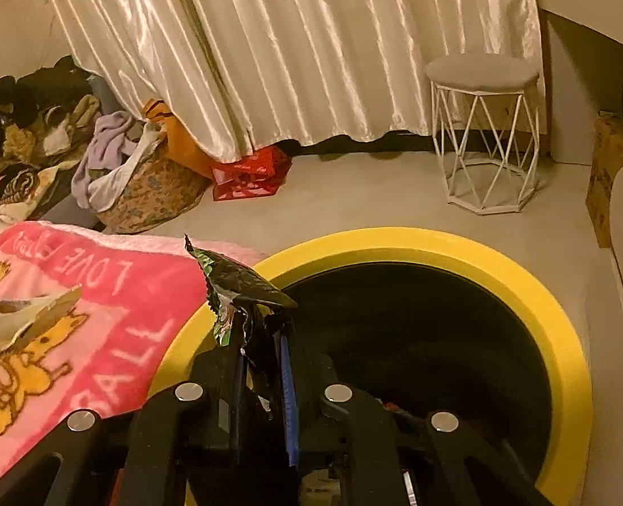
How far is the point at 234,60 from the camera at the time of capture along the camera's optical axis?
1246 mm

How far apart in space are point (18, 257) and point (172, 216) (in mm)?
1019

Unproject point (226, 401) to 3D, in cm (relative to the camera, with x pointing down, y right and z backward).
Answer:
(3.6, -2.0, -7.7)

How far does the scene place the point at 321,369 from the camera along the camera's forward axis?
9.1 cm

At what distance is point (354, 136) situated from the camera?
4.432 feet

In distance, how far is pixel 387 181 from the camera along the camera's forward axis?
1297 mm

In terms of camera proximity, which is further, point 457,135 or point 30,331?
point 457,135

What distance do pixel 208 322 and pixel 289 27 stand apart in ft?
4.029

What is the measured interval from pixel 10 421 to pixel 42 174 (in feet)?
5.338

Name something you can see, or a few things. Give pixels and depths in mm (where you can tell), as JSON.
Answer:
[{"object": "white wire stool", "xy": [486, 139]}, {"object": "dark green foil wrapper", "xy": [237, 289], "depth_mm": 114}, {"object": "cream curtain", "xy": [265, 9], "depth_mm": 1054}, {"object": "yellow-rimmed bin", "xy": [549, 314], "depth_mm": 179}, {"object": "laundry basket", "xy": [146, 190], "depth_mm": 1363}, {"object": "red bag", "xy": [248, 176], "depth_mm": 1492}]

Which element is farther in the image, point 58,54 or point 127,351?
point 58,54

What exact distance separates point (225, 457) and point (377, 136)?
1.375 meters

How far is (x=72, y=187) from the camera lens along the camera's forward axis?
4.326 feet

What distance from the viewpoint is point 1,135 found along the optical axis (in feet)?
3.673

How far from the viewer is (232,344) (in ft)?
0.321

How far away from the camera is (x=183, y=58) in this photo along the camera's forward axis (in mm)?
1199

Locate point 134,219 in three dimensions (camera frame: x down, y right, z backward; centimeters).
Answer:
(-15.0, -79.5, -142.3)

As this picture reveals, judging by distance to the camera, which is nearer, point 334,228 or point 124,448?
point 124,448
